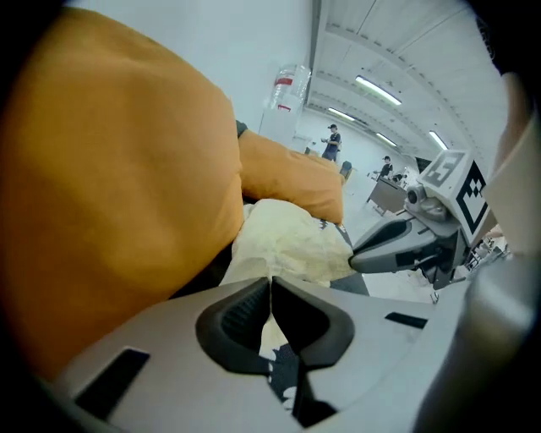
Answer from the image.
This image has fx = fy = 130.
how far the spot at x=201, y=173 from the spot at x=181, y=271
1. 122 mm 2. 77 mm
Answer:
1
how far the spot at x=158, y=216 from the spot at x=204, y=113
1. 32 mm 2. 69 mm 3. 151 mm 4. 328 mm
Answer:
3
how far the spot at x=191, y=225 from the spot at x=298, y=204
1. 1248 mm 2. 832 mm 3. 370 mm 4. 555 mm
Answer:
3
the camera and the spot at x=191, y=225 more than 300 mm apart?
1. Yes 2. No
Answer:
2
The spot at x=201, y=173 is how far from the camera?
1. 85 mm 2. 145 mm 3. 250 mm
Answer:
2
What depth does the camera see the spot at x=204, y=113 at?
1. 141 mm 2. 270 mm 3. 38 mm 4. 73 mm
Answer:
1
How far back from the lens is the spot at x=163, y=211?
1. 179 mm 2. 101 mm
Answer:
2
